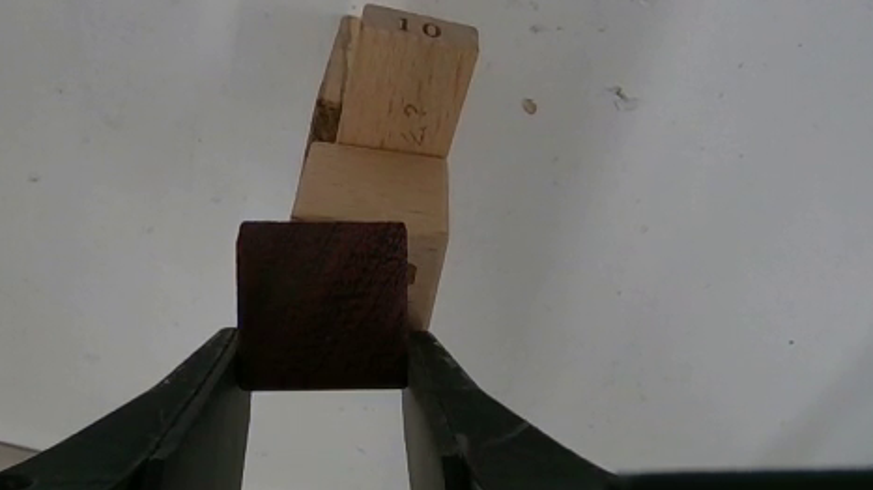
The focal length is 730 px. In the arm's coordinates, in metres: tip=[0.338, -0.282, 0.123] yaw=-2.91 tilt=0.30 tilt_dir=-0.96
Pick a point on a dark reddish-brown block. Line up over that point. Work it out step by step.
Dark reddish-brown block: at (324, 303)
Spot straight below the gripper: (372, 128)
Gap right in the image ≈ 0.003 m
Gap up in the image ≈ 0.022 m (as if seen from straight overhead; perspective puts the point's pixel below the landing spot)
Image right, in the arm's axes = (cos(yaw), sin(yaw)) = (cos(-2.91), sin(-2.91)) = (-0.973, -0.230)
Image up, in the arm's axes = (-sin(yaw), cos(yaw)) = (0.230, -0.973)
Move = gap right * image right + gap up * image up = 0.003 * (-0.973, -0.230) + 0.022 * (0.230, -0.973) = (0.002, -0.022) m
New position = tip + move = (0.338, -0.282) + (0.002, -0.022) = (0.340, -0.304) m
Length of the move = sqrt(0.002^2 + (-0.022)^2) = 0.022 m
Lined up before the move (within 0.02 m)? 0.022 >= 0.02, so no
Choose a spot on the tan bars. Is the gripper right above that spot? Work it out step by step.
Tan bars: at (386, 133)
Spot straight below the gripper: (372, 128)
Gap right in the image ≈ 0.010 m
Gap up in the image ≈ 0.033 m
Image right, in the arm's axes = (cos(yaw), sin(yaw)) = (cos(-2.91), sin(-2.91)) = (-0.973, -0.230)
Image up, in the arm's axes = (-sin(yaw), cos(yaw)) = (0.230, -0.973)
Move = gap right * image right + gap up * image up = 0.010 * (-0.973, -0.230) + 0.033 * (0.230, -0.973) = (-0.002, -0.034) m
New position = tip + move = (0.338, -0.282) + (-0.002, -0.034) = (0.336, -0.316) m
Length of the move = sqrt((-0.002)^2 + (-0.034)^2) = 0.034 m
Lined up (within 0.02 m)? 0.034 >= 0.02, so no
